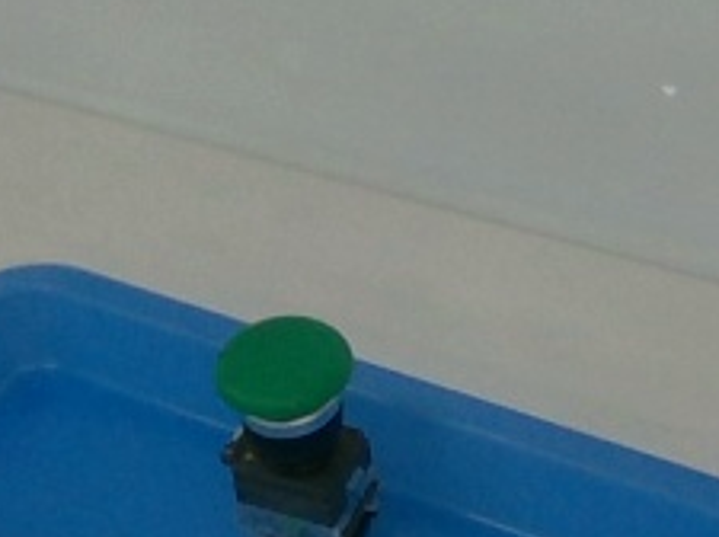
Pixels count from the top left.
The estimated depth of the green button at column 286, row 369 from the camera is 34.7 centimetres.
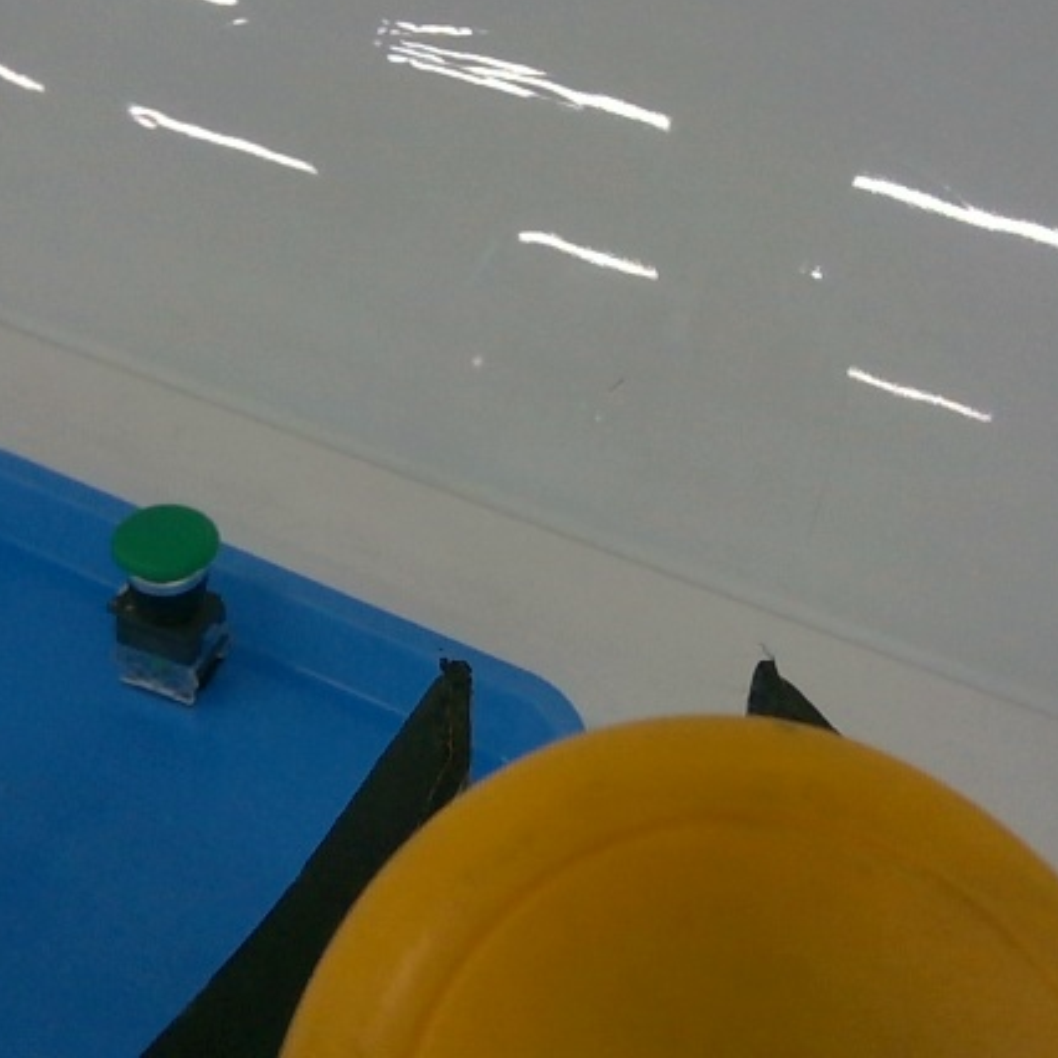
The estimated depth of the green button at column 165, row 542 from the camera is 35.6 centimetres.
